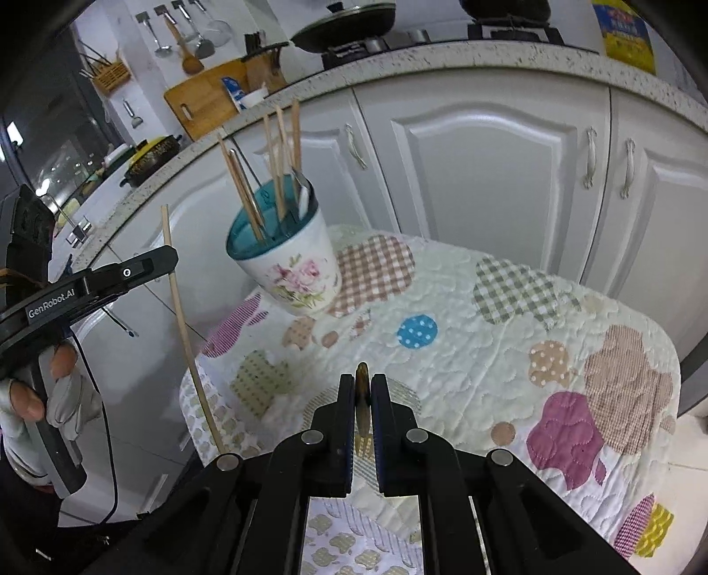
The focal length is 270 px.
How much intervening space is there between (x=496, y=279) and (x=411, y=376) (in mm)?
147

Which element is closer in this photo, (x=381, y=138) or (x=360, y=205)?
(x=381, y=138)

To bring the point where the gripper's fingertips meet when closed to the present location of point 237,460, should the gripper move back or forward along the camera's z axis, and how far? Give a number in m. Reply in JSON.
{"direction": "back", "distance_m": 0.064}

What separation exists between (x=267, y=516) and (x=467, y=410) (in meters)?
0.20

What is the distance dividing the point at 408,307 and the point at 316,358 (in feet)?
0.38

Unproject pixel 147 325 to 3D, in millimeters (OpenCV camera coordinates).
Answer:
(-574, 31, 587)

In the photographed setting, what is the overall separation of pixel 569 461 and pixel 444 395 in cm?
13.2

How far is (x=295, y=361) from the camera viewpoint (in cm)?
30.2

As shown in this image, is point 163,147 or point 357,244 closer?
point 357,244

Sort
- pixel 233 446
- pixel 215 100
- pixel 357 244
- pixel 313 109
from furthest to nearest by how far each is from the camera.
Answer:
pixel 215 100
pixel 313 109
pixel 357 244
pixel 233 446

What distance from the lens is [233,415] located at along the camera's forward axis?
281 millimetres

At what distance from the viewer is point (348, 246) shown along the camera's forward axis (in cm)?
39.9

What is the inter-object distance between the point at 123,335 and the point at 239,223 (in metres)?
0.55

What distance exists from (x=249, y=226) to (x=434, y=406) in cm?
30.0

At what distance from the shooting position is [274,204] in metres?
0.33

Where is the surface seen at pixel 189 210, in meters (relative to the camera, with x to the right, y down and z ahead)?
(-0.458, -0.284, 0.607)

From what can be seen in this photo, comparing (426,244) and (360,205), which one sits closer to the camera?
(426,244)

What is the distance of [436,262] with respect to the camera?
323 millimetres

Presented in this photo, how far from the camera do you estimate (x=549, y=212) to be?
0.38m

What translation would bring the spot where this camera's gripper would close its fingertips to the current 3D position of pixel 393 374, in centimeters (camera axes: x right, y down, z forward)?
(3.3, 2.1, 12.5)

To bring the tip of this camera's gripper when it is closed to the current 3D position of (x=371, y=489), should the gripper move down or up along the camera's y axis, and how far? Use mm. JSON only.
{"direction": "down", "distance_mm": 109}

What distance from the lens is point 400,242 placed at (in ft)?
1.20

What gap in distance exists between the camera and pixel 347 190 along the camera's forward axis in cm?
61.7

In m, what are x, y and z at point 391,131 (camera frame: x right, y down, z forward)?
(0.065, -0.342, 0.426)

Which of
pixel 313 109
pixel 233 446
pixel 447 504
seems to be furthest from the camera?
pixel 313 109

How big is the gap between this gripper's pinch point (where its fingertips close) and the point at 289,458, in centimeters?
6.4

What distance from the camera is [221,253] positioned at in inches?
28.96
